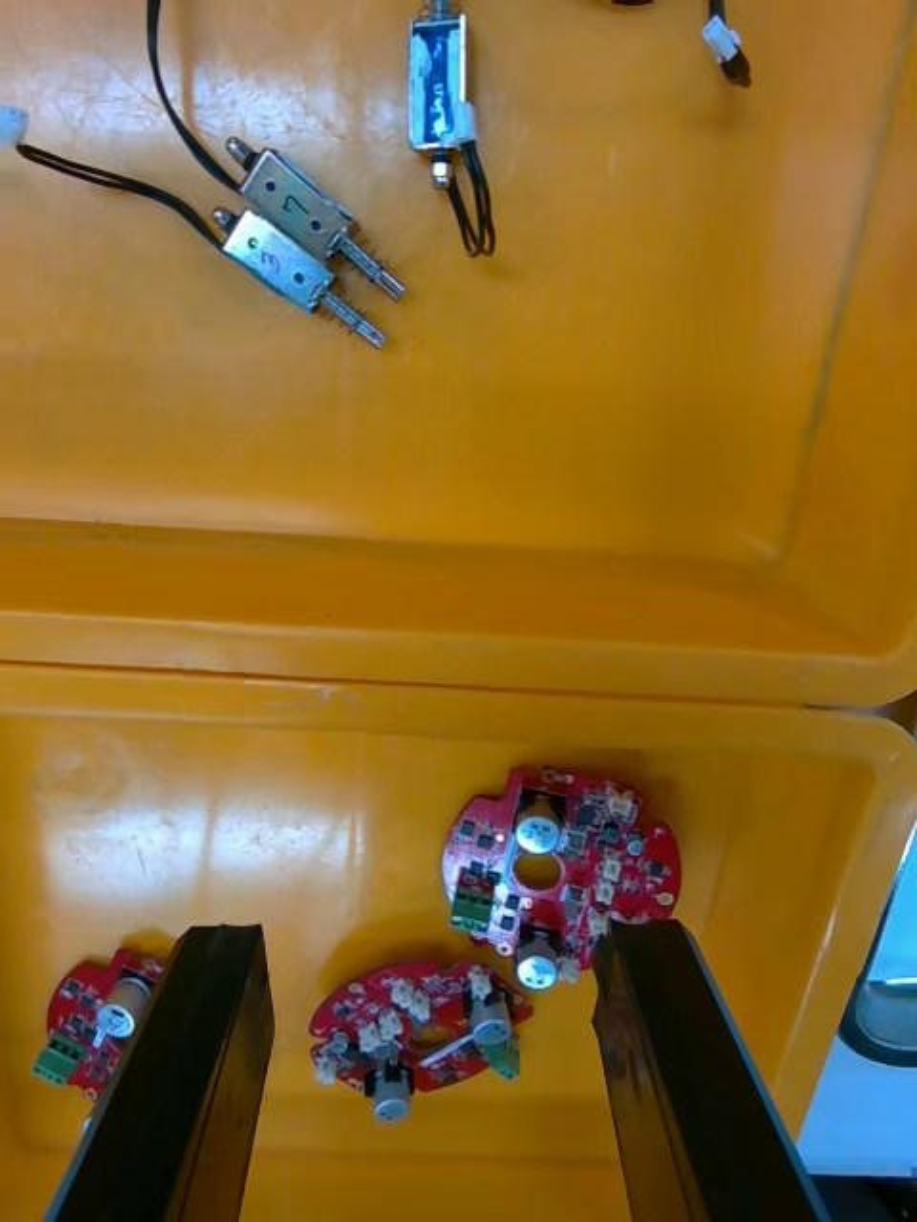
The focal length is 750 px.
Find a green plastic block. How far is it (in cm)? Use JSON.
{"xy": [62, 1058], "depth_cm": 31.6}
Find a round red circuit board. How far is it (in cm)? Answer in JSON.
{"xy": [75, 1007], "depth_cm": 31.6}
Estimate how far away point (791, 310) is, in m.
0.231
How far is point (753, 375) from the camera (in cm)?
23.7
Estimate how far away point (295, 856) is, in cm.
29.7
